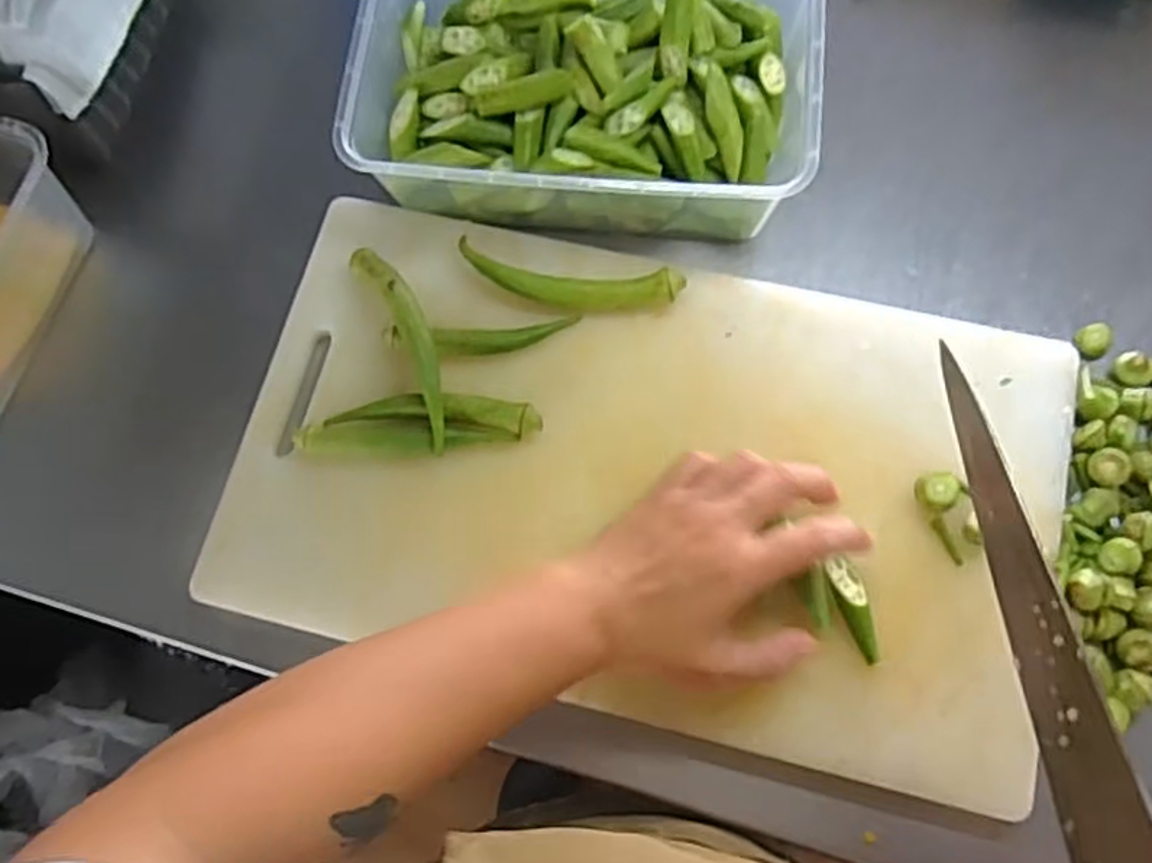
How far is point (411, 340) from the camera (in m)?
0.473
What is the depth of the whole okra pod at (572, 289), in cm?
49.8
